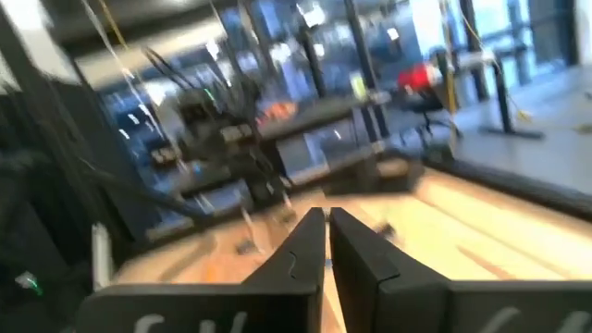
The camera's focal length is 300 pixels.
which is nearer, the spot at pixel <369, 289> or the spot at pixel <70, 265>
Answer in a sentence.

The spot at pixel <369, 289> sits closer.

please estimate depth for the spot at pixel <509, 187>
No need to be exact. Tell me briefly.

0.47 meters.

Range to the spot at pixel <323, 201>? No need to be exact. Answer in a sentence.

The spot at pixel <323, 201> sits about 0.67 meters away.

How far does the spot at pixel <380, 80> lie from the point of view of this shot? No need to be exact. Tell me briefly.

Around 3.62 meters.

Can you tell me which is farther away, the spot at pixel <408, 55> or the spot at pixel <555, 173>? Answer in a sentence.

My answer is the spot at pixel <408, 55>.

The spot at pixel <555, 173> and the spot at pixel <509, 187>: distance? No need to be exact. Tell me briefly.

roughly 2.05 meters

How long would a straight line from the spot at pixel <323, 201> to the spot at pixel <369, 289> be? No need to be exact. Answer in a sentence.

I get 0.61 meters.

